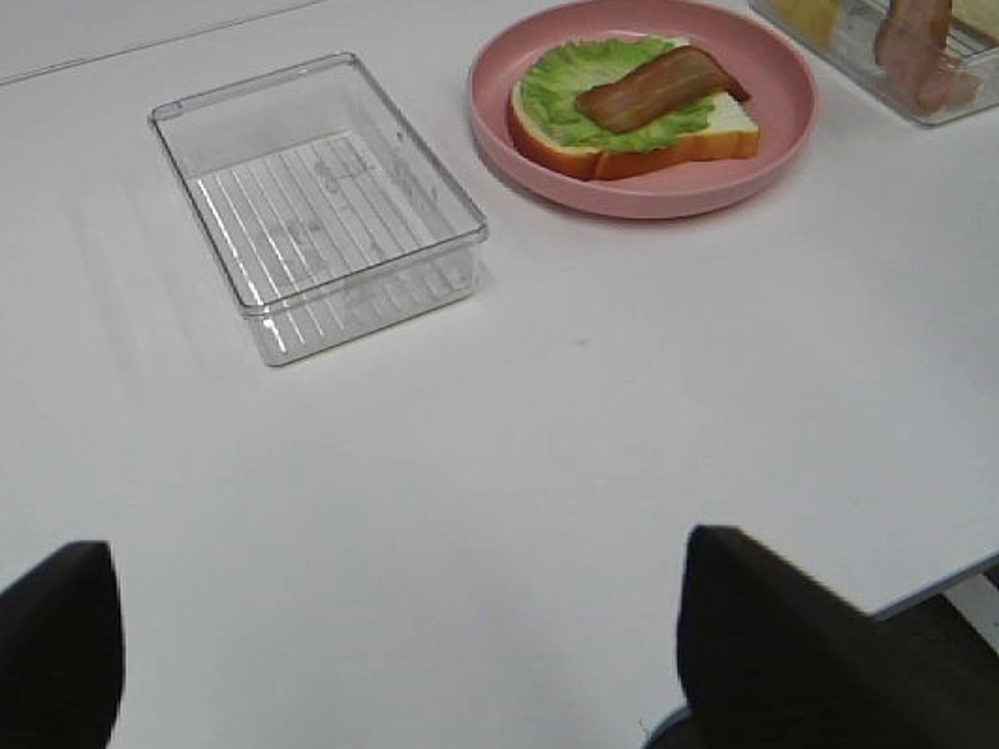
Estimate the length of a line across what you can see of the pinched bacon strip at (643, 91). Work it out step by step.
Actual span ≈ 9.1 cm
Edge pixels: (579, 109), (722, 70)
Apparent span = sqrt((722 - 579)^2 + (109 - 70)^2) = 148 px
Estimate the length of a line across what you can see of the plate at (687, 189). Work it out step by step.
Actual span ≈ 20.3 cm
Edge pixels: (471, 106), (815, 106)
Apparent span = 815 - 471 = 344 px
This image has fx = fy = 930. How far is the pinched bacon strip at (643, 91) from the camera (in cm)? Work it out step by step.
Depth = focal length * actual span / apparent span = 930 * 9.1 / 148 = 57.2 cm
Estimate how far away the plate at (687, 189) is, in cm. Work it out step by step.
Depth = focal length * actual span / apparent span = 930 * 20.3 / 344 = 54.9 cm
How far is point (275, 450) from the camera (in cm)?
44.1
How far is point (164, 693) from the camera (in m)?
0.367
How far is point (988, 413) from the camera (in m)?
0.434
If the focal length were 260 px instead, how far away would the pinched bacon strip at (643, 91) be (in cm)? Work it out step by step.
Depth = focal length * actual span / apparent span = 260 * 9.1 / 148 = 16.0 cm
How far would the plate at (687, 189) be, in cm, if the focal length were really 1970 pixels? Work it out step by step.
Depth = focal length * actual span / apparent span = 1970 * 20.3 / 344 = 116.3 cm
